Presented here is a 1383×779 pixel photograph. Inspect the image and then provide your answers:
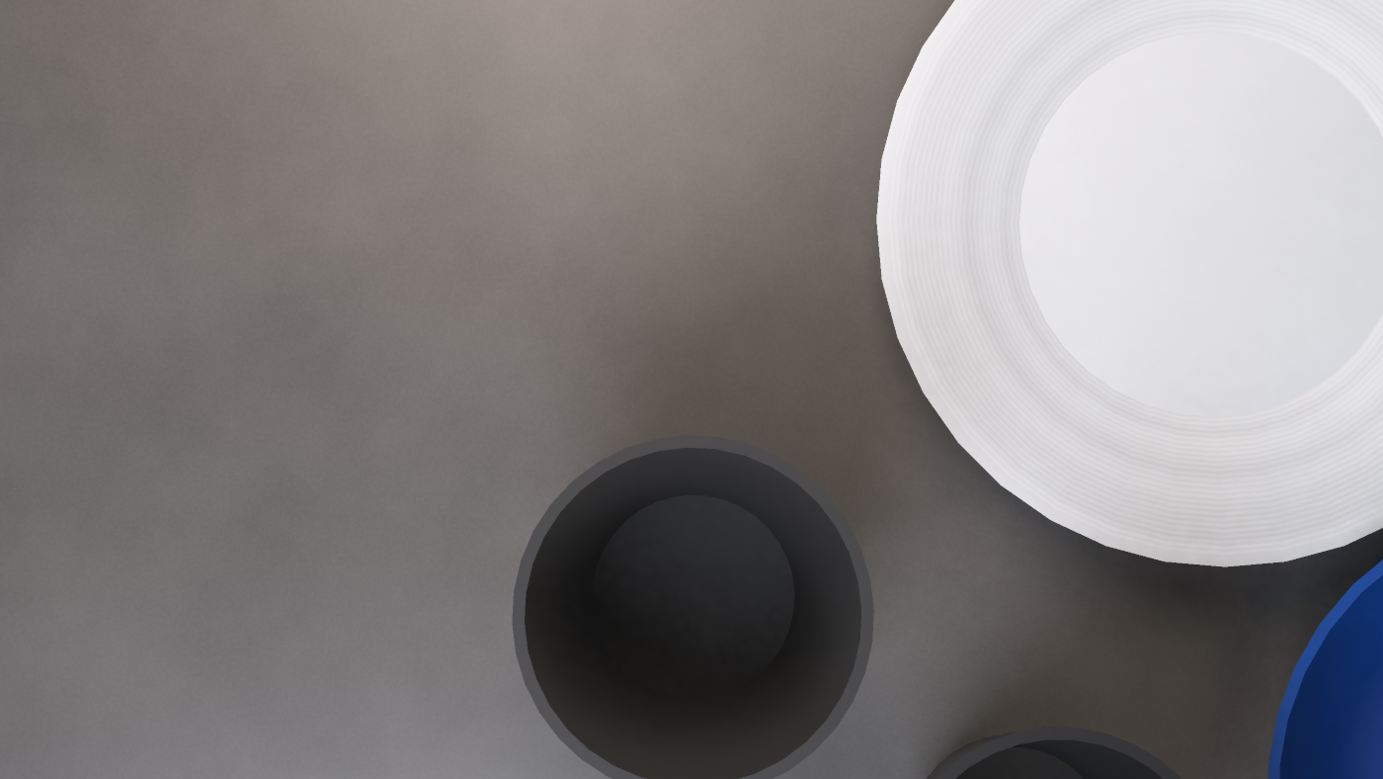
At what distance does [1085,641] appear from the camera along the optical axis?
0.689 metres

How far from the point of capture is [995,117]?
2.239 ft

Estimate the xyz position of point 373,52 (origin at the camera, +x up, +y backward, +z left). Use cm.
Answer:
(9.2, -69.3, 8.7)

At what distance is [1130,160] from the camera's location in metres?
0.688

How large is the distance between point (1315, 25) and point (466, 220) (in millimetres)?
237

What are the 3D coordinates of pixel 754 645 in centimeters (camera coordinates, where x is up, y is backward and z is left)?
(-6.9, -68.5, -1.7)

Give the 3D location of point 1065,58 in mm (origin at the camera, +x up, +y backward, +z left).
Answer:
(90, -685, -102)

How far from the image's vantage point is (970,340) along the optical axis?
678 mm

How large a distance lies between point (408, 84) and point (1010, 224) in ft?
0.555

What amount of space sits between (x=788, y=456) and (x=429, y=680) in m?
0.116

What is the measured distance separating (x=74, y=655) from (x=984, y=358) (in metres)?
0.261

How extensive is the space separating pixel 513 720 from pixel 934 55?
213mm

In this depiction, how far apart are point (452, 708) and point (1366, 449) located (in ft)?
0.842

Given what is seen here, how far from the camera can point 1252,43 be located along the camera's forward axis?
2.259ft

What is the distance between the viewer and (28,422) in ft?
2.268

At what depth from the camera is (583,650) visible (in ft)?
2.170

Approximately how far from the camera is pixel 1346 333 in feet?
2.254

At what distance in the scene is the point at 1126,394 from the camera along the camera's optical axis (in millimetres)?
687
